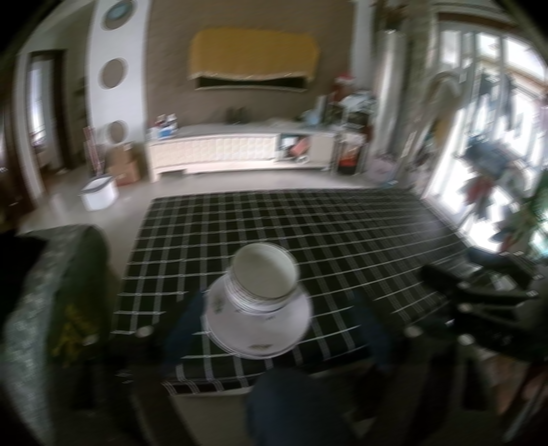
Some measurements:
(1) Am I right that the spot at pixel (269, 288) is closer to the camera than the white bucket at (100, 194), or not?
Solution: yes
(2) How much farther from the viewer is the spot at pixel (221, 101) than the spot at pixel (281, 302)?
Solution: 132.8 cm
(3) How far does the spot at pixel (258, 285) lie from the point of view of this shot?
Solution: 24.0 cm
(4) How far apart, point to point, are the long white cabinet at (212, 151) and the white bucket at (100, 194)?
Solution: 98.3 cm
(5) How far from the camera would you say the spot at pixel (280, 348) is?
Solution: 25.1 cm
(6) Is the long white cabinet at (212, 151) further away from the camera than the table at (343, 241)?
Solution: yes
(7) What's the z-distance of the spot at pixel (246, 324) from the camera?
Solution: 26.8 cm
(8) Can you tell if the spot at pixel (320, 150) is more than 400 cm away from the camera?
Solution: no
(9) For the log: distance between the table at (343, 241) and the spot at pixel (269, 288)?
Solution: 34.1 cm
